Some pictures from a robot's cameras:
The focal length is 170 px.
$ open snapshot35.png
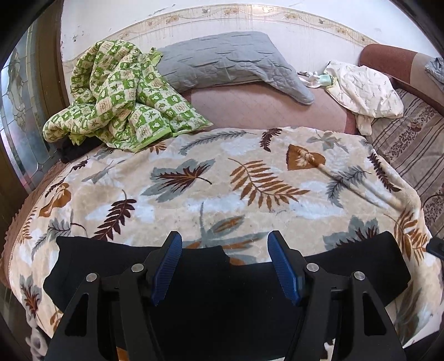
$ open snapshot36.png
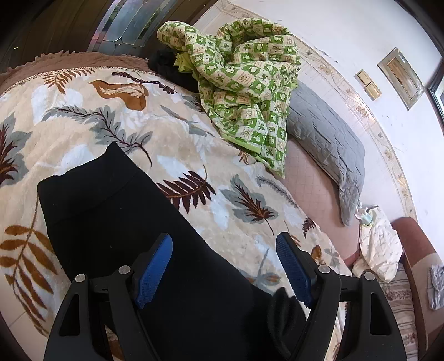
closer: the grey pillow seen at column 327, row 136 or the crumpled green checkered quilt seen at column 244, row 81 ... the crumpled green checkered quilt
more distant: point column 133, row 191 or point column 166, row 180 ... point column 166, row 180
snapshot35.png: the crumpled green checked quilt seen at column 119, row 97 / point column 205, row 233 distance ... 457 mm
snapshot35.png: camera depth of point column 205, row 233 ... 253 mm
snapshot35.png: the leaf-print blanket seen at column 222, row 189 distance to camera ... 329 mm
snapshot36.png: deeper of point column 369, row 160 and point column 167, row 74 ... point column 369, row 160
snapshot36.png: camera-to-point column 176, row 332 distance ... 116 mm
